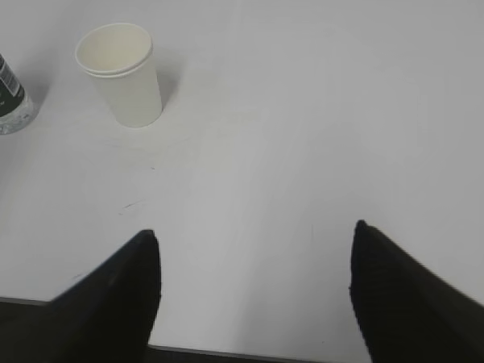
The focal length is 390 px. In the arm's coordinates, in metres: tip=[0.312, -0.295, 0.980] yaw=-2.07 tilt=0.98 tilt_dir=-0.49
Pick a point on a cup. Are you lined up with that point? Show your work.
Cup: at (123, 73)
Spot straight below the gripper: (255, 353)
Gap right in the image ≈ -0.118 m
Gap up in the image ≈ 0.226 m
Image right, in the arm's axes = (cos(yaw), sin(yaw)) = (cos(-2.07), sin(-2.07)) = (-0.479, -0.878)
Image up, in the arm's axes = (-sin(yaw), cos(yaw)) = (0.878, -0.479)
Move = gap right × image right + gap up × image up = -0.118 × (-0.479, -0.878) + 0.226 × (0.878, -0.479) = (0.255, -0.005) m
Target = tip + move = (0.312, -0.295) + (0.255, -0.005) = (0.567, -0.300) m
Length of the move = √(0.255² + (-0.005)²) = 0.255 m
Lined up (within 0.02 m)? 0.255 ≥ 0.02, so no
